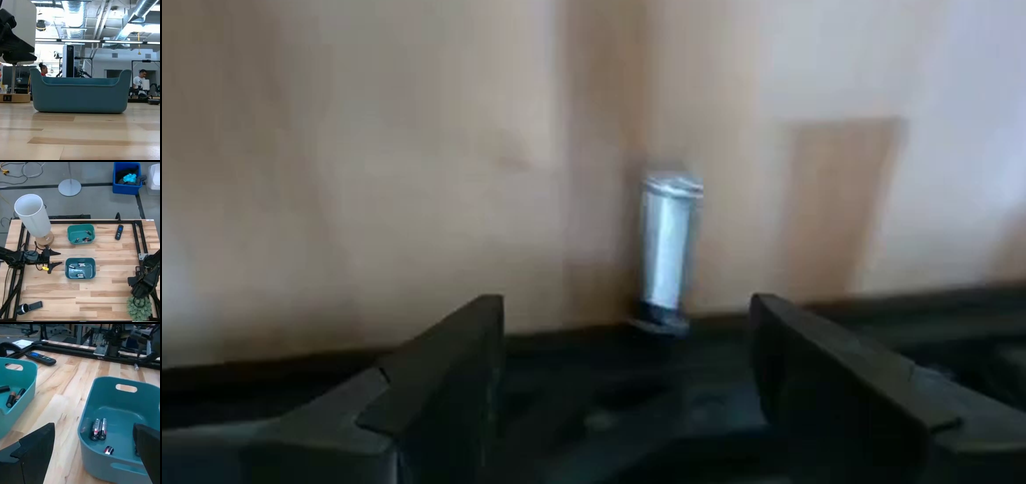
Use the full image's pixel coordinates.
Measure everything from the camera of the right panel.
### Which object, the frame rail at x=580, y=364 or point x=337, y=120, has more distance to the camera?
the frame rail at x=580, y=364

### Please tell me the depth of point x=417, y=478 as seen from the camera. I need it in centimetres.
about 6.6 centimetres

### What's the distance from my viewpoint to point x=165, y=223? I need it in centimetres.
about 12.2 centimetres

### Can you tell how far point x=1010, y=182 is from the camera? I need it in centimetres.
about 16.0 centimetres

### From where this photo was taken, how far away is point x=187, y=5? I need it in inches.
about 3.9 inches

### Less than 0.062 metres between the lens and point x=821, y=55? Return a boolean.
false

